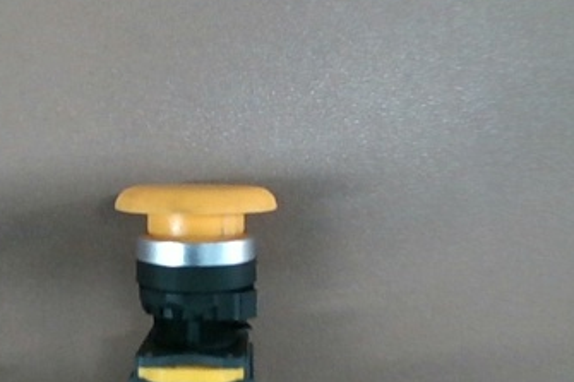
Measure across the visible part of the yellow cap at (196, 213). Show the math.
Real size ~ 1.3 cm
Edge pixels: (196, 184), (196, 240)
Size in the image = 240 - 184 = 56 px
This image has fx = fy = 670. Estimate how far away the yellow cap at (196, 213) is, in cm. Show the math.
Depth = focal length * real size / size in the image = 670 * 1.3 / 56 = 15.6 cm
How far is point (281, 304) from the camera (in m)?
0.185
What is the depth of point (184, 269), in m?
0.156
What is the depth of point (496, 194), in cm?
18.1
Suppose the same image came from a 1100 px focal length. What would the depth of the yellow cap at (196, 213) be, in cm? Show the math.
Depth = focal length * real size / size in the image = 1100 * 1.3 / 56 = 25.5 cm
